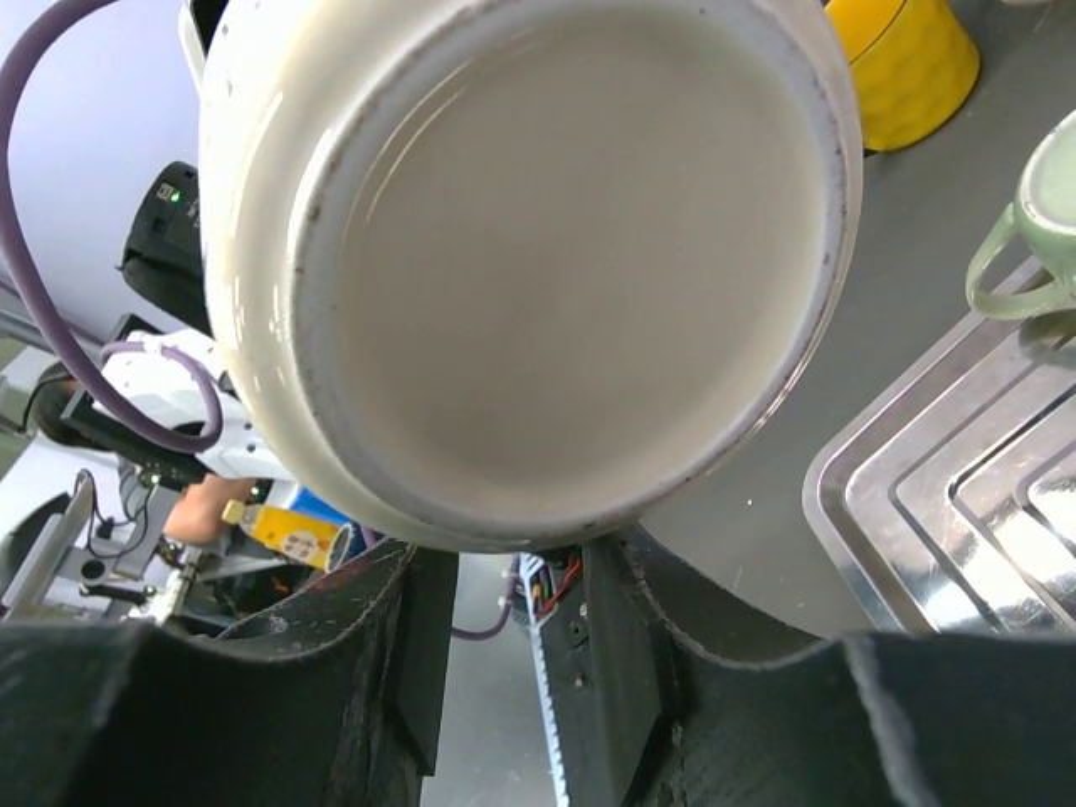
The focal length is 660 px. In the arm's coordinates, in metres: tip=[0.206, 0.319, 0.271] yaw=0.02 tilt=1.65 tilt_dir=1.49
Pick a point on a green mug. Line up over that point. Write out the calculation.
Green mug: pixel (1039, 217)
Where the gripper would land: (1038, 755)
Error right in the picture ≈ 0.123 m
Error up in the picture ≈ 0.141 m
Picture right, in the arm's axes = (cos(yaw), sin(yaw)) = (cos(0.02), sin(0.02)) = (1.000, 0.020)
Picture up, in the arm's axes = (-sin(yaw), cos(yaw)) = (-0.020, 1.000)
Move = error right × picture right + error up × picture up = 0.123 × (1.000, 0.020) + 0.141 × (-0.020, 1.000) = (0.120, 0.143) m
Target = tip + move = (0.206, 0.319) + (0.120, 0.143) = (0.326, 0.462) m
Length of the move = √(0.120² + 0.143²) = 0.187 m
Already lined up (within 0.02 m)? 0.187 ≥ 0.02, so no
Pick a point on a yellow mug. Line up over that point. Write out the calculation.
Yellow mug: pixel (913, 58)
Where the gripper would land: (1038, 755)
Error right in the picture ≈ 0.149 m (as if seen from straight overhead; perspective puts the point's pixel left of the landing spot)
Error up in the picture ≈ 0.341 m
Picture right, in the arm's axes = (cos(yaw), sin(yaw)) = (cos(0.02), sin(0.02)) = (1.000, 0.020)
Picture up, in the arm's axes = (-sin(yaw), cos(yaw)) = (-0.020, 1.000)
Move = error right × picture right + error up × picture up = 0.149 × (1.000, 0.020) + 0.341 × (-0.020, 1.000) = (0.142, 0.344) m
Target = tip + move = (0.206, 0.319) + (0.142, 0.344) = (0.348, 0.663) m
Length of the move = √(0.142² + 0.344²) = 0.372 m
Already lined up (within 0.02 m)? 0.372 ≥ 0.02, so no
